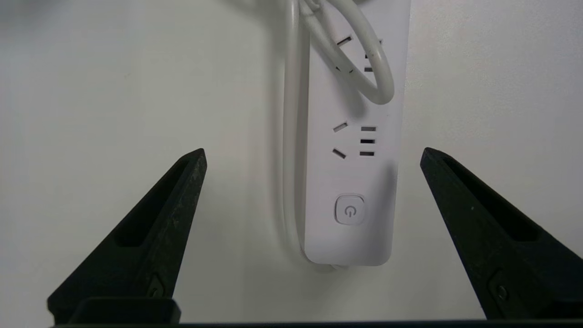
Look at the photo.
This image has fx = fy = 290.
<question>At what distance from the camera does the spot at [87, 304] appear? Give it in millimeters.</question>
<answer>58</answer>
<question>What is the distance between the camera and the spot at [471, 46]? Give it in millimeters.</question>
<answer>168</answer>
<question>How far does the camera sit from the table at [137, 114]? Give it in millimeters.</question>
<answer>195</answer>
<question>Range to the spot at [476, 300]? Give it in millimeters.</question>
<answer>193</answer>
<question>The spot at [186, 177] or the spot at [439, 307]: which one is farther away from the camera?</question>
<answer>spot at [439, 307]</answer>
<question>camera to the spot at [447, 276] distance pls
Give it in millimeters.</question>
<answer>192</answer>
